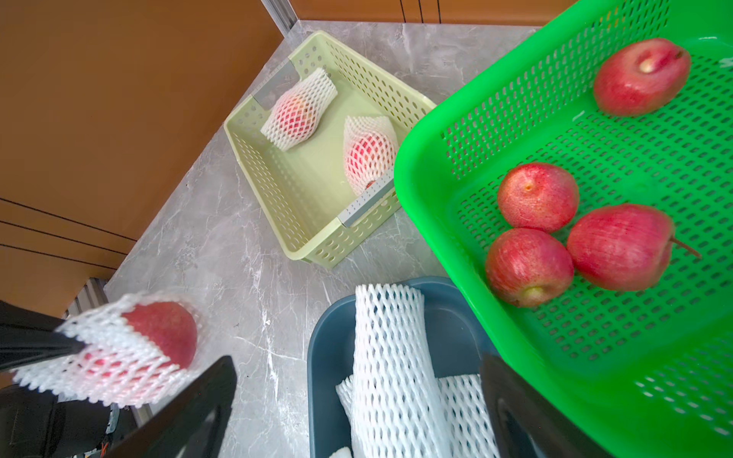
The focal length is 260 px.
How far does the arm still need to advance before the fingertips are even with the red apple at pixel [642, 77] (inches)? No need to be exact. Approx. 8 in
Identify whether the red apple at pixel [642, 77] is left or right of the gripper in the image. Right
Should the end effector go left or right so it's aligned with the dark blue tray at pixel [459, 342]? Right
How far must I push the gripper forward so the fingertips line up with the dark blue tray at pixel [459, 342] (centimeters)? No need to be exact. Approx. 11 cm
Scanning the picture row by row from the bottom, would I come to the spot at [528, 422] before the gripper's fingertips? Yes
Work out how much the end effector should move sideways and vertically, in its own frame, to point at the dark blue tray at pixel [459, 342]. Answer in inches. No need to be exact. 4 in to the right, 5 in down
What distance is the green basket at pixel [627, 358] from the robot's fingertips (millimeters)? Approx. 237 mm
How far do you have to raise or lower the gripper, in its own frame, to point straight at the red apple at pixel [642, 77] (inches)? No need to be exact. 4 in up
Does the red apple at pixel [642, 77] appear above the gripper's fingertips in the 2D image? Yes
